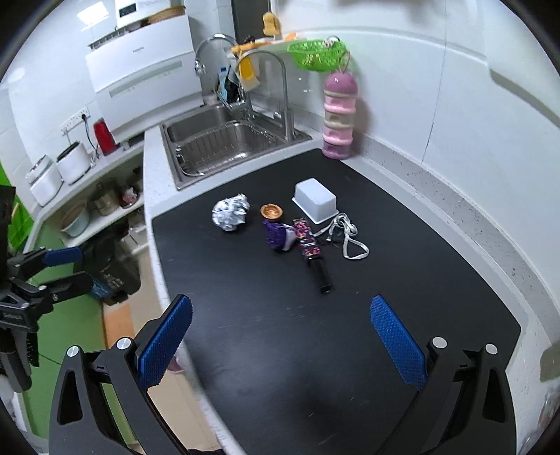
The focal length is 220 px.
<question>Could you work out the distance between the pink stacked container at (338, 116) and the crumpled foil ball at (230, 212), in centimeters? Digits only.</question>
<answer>31.6</answer>
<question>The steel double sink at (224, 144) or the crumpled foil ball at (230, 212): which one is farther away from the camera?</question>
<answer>steel double sink</answer>
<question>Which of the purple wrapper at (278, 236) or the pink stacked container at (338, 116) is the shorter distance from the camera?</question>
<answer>purple wrapper</answer>
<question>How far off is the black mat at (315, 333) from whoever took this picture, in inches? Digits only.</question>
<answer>9.7</answer>
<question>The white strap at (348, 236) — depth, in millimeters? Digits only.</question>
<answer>333</answer>
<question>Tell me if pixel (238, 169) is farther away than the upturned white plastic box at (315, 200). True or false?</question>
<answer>True.</answer>
